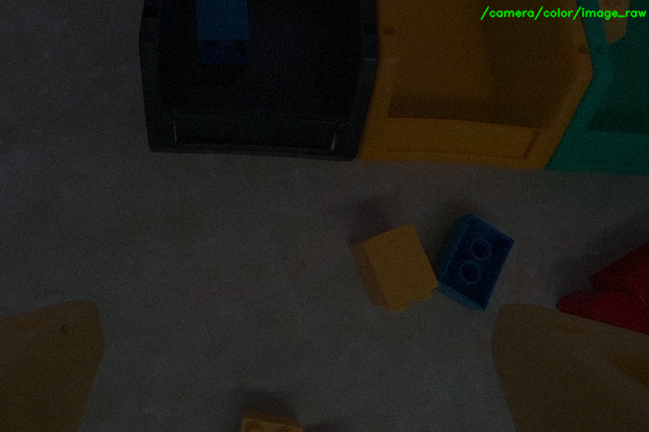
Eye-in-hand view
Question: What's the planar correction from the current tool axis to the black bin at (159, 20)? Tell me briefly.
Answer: Roughly 6.9cm left and 2.3cm up.

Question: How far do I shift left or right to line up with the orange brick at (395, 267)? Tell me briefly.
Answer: 5.4cm right, more or less.

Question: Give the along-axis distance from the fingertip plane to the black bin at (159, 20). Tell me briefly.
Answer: About 15.6cm, forward only.

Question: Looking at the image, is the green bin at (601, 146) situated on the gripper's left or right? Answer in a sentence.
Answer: I'd say right.

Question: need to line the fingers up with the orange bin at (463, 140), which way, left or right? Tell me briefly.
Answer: Should be right.

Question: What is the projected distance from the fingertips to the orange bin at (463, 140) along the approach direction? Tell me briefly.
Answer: The orange bin at (463, 140): 17.1cm.

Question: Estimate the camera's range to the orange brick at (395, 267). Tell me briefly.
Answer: Somewhere near 25.0cm.

